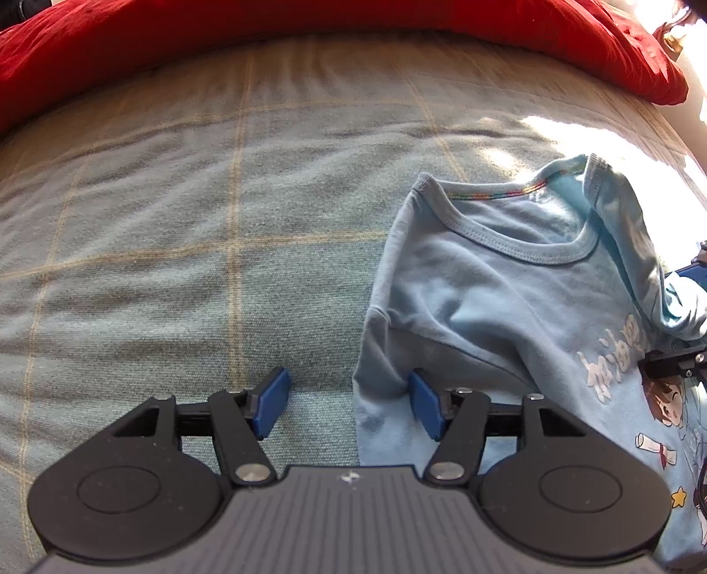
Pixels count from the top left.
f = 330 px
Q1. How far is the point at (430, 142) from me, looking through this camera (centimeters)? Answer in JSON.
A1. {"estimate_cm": 22.9}

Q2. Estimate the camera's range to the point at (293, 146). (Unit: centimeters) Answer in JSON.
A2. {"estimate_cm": 21.9}

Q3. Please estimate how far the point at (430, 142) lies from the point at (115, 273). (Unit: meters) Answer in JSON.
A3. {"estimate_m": 0.241}

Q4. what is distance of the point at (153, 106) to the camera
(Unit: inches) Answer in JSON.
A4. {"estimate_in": 9.7}

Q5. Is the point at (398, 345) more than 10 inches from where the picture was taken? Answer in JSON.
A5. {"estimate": false}

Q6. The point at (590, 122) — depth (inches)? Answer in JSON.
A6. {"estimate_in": 11.1}

